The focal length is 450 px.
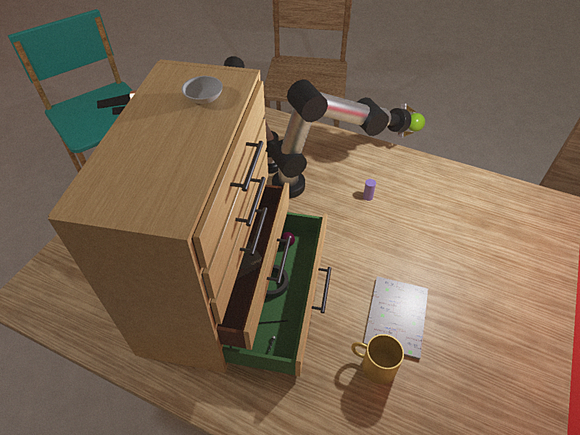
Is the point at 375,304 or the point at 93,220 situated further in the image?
the point at 375,304

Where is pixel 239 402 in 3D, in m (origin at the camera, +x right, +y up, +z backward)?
(-0.121, -0.441, -1.073)

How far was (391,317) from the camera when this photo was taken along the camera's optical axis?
120.5cm

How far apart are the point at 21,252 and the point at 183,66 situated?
5.743 ft

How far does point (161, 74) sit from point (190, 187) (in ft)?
1.226

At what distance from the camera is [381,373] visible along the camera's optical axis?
104.7 cm

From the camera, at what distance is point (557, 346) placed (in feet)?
3.810

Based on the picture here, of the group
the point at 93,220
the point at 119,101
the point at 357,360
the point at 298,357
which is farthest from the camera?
the point at 119,101

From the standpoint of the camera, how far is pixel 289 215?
4.415 feet

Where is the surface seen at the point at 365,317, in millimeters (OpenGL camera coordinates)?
(205, -272, -1216)

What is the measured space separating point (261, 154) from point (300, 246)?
35.7 centimetres

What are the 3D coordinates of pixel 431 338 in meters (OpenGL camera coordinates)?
(0.372, -0.317, -1.178)

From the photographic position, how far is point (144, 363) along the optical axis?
1.134m

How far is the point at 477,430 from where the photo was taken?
103.1cm

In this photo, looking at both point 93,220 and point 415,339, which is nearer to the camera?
point 93,220

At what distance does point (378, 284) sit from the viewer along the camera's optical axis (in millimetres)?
1271

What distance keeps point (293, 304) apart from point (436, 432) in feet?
1.500

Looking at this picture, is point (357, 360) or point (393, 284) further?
point (393, 284)

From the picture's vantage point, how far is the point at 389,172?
158.1cm

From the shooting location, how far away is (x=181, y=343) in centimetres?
102.8

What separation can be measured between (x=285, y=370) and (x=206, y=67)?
2.432 ft

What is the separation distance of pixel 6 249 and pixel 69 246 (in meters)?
1.838

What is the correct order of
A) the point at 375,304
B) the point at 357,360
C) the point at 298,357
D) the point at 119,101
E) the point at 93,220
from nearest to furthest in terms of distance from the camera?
the point at 93,220 → the point at 298,357 → the point at 357,360 → the point at 375,304 → the point at 119,101
